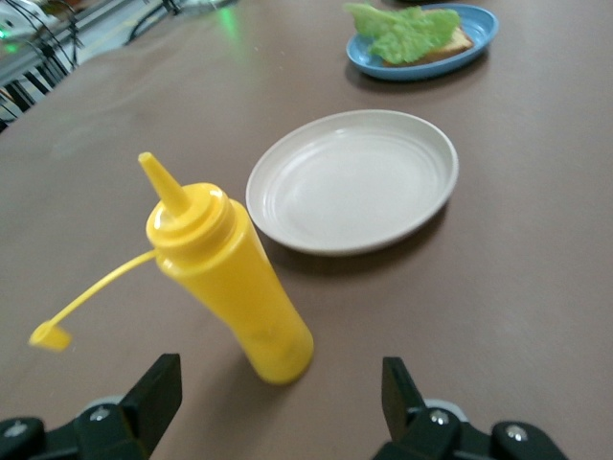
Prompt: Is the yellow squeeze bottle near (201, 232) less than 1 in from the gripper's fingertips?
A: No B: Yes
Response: A

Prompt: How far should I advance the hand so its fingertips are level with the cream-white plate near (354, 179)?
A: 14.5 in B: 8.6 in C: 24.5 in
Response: B

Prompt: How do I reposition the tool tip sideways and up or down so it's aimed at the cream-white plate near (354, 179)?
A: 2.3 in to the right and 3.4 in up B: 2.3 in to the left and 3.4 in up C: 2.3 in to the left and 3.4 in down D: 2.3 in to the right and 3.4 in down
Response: A

